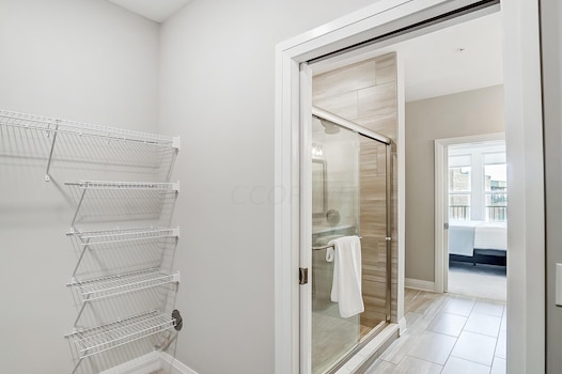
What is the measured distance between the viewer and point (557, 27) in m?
0.78

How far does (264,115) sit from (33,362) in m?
1.85

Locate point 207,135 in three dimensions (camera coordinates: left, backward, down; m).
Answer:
(0.44, -1.84, -0.32)

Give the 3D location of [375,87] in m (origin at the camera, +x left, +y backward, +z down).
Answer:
(-0.96, -2.92, -1.00)

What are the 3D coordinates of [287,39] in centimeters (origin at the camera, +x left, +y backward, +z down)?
(-4, -142, -71)

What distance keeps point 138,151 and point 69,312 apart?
108cm

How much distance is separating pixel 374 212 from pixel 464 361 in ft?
4.56

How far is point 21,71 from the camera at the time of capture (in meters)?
1.69

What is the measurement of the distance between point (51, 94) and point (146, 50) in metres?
0.71

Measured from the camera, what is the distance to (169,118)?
215 cm

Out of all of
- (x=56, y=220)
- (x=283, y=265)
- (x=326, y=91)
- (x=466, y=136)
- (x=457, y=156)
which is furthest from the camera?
(x=457, y=156)

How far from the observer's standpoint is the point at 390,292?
2762 millimetres

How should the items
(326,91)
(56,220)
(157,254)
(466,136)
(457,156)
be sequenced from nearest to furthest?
(56,220)
(157,254)
(326,91)
(466,136)
(457,156)

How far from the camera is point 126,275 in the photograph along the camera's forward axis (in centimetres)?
204

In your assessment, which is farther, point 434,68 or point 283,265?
point 434,68

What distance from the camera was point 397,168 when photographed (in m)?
2.84

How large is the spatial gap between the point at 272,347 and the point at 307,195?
2.59ft

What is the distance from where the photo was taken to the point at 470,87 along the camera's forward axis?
3.73 meters

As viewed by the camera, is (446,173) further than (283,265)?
Yes

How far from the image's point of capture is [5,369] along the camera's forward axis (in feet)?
5.22

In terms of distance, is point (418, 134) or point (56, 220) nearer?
point (56, 220)

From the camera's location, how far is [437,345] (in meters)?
2.43

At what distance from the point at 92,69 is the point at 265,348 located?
197 centimetres
